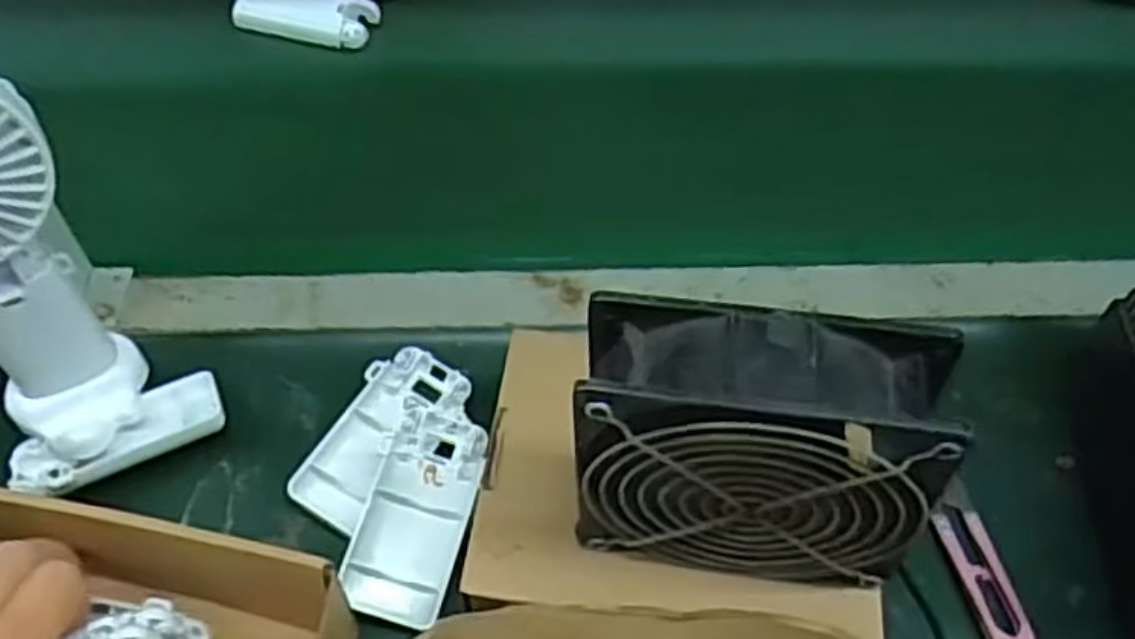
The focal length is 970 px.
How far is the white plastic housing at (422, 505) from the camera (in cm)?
44.0
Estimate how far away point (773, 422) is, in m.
0.32
